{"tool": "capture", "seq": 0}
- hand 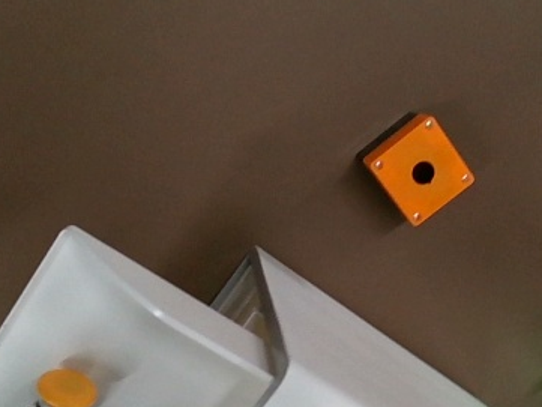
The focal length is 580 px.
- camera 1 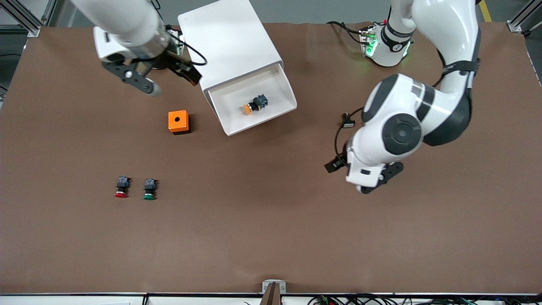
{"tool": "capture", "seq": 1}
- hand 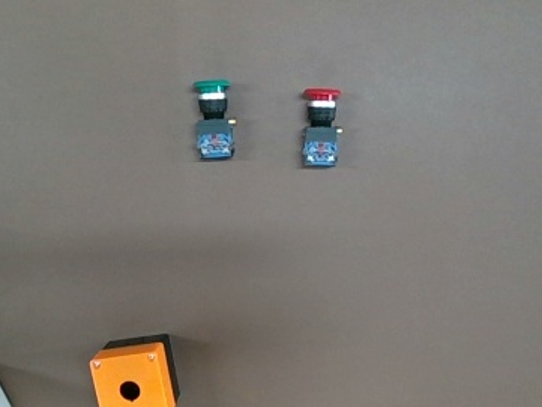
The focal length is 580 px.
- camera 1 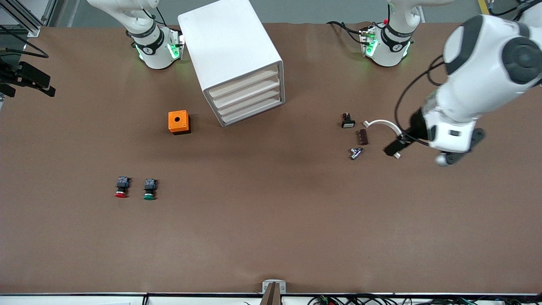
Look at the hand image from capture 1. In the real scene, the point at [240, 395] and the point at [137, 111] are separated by 0.338 m, point to point.
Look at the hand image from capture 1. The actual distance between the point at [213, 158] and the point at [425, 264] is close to 0.259 m.
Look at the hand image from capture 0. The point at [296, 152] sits 0.595 m from the camera.
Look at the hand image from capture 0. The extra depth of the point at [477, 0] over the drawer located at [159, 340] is 0.181 m.
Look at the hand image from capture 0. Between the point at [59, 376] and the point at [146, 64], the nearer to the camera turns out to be the point at [59, 376].
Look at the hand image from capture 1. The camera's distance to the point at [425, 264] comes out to 0.639 m.
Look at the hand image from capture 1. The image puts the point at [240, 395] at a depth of 0.662 m.
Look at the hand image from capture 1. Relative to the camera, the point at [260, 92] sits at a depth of 0.628 m.
